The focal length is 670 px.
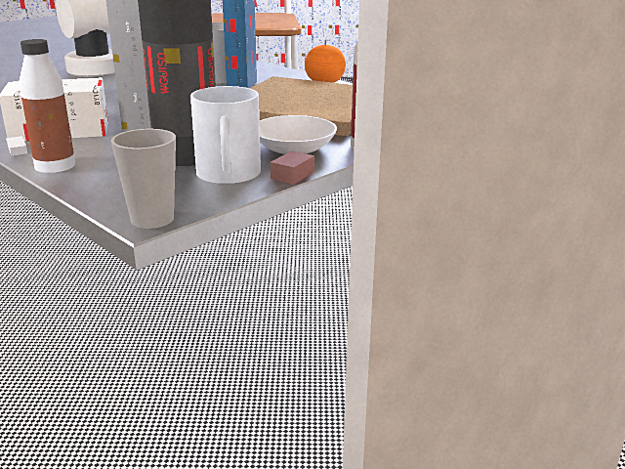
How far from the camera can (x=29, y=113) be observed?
822 mm

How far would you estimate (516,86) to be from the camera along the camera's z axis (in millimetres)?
473

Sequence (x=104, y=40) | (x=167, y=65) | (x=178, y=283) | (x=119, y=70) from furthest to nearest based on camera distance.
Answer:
1. (x=178, y=283)
2. (x=104, y=40)
3. (x=119, y=70)
4. (x=167, y=65)

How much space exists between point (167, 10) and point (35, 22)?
126.7 centimetres

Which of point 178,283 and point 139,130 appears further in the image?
point 178,283

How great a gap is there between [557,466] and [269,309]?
3.060 feet

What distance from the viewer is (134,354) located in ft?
4.99

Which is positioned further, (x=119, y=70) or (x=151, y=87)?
(x=119, y=70)

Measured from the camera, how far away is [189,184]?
0.82 metres

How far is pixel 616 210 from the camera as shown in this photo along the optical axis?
710mm

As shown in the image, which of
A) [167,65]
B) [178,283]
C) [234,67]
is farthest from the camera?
[178,283]

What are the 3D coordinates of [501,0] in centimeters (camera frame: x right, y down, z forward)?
(11.9, -14.7, 42.4)

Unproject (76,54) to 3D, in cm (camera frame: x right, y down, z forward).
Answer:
(-46.2, -35.3, 132.1)

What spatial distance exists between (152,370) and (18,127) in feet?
2.26

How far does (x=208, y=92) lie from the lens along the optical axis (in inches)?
33.31

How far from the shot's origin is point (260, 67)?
1.39 metres

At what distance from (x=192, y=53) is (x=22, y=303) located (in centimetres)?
113.7

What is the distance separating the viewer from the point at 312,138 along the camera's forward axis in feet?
3.16

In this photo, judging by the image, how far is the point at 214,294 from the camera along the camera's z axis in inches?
69.00

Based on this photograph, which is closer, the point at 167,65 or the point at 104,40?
the point at 167,65

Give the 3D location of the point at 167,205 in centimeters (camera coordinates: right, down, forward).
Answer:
(-15.3, -3.0, 70.9)

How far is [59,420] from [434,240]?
1.10 meters

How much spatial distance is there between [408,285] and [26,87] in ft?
1.89
